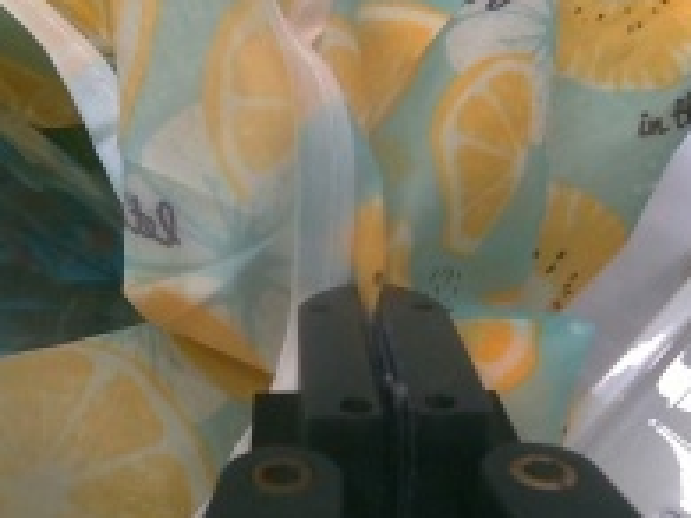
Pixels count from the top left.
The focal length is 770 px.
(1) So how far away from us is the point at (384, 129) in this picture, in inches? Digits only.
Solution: 4.8
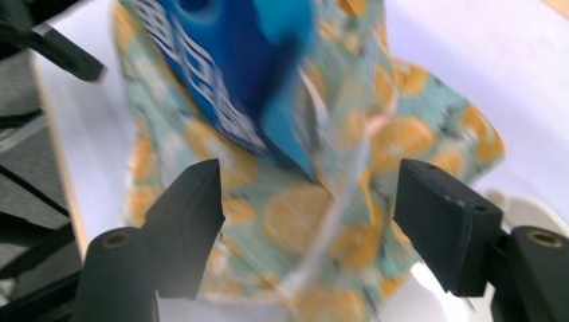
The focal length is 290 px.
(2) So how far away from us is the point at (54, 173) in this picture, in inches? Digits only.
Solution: 43.6
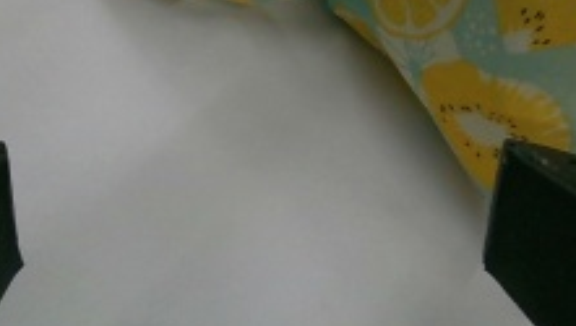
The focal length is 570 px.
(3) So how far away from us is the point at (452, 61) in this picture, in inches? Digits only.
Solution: 7.4
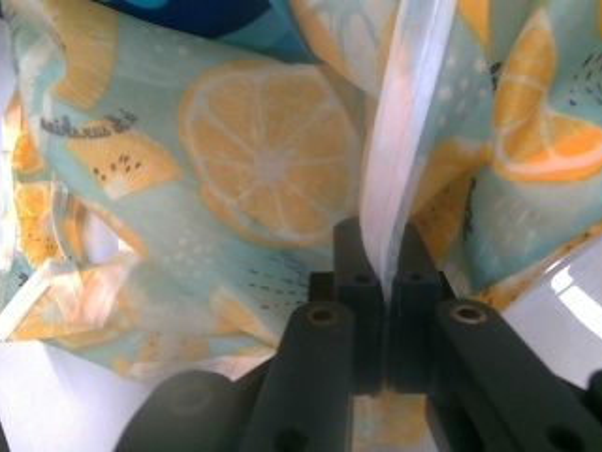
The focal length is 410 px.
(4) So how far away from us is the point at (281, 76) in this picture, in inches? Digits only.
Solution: 4.4
